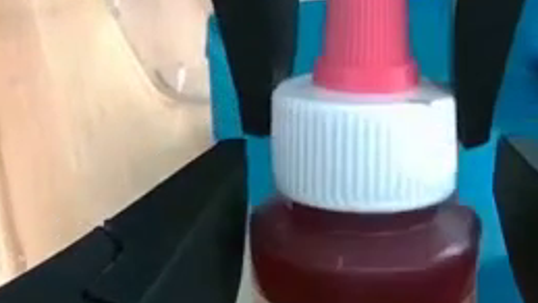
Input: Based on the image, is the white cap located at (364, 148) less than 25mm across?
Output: Yes
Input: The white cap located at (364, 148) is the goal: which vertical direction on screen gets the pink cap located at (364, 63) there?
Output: Down
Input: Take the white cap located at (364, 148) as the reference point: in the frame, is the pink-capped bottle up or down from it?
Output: Down
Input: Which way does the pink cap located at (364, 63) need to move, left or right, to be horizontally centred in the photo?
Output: Left
